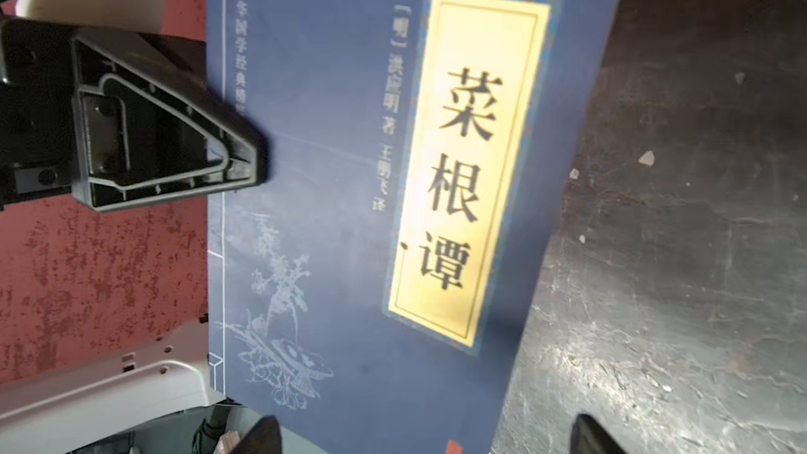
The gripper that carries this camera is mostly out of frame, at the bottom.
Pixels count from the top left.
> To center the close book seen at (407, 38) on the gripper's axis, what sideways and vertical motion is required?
0.004 m left and 0.078 m up
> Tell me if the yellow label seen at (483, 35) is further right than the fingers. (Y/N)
Y
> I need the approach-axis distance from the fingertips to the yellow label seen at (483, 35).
approximately 0.047 m
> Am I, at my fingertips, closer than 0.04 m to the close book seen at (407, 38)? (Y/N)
N
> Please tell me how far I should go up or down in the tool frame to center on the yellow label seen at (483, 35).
0.080 m up
